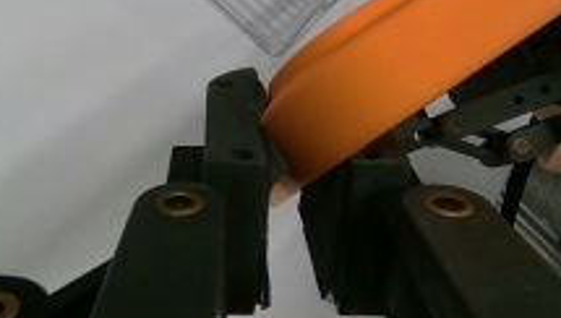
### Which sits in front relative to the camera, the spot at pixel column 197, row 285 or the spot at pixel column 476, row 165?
The spot at pixel column 197, row 285

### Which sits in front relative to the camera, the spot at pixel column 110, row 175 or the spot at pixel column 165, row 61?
The spot at pixel column 110, row 175

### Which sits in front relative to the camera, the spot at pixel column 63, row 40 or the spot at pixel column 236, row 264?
The spot at pixel column 236, row 264

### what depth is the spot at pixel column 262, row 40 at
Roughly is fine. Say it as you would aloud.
Thirteen inches

